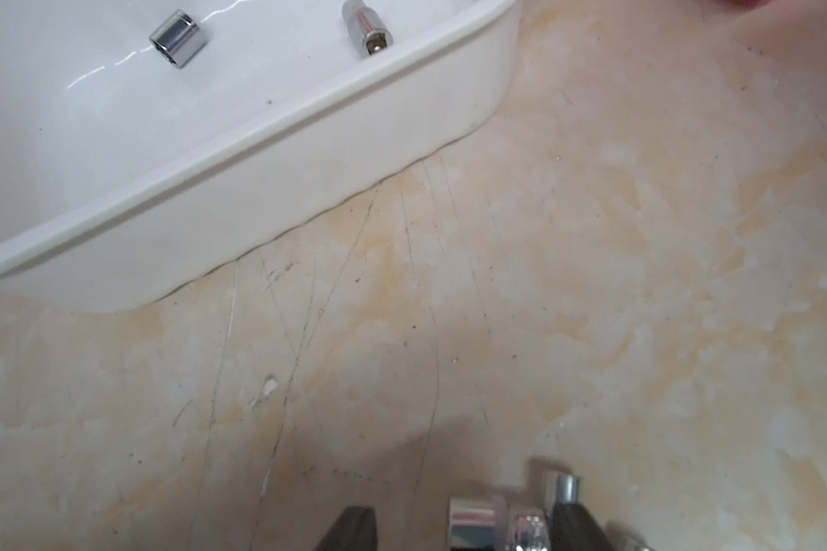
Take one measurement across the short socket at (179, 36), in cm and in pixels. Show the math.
True span ~ 2.3 cm
Edges: (163, 54), (195, 21)
Apparent span = sqrt((195 - 163)**2 + (54 - 21)**2) = 46 px
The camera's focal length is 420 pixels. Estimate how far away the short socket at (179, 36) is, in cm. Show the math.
Depth = focal length * true span / apparent span = 420 * 2.3 / 46 = 21.0 cm
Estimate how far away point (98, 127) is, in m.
0.212
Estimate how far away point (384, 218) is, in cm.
18.6
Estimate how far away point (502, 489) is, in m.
0.146
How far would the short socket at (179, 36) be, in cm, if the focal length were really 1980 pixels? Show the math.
Depth = focal length * true span / apparent span = 1980 * 2.3 / 46 = 99.0 cm
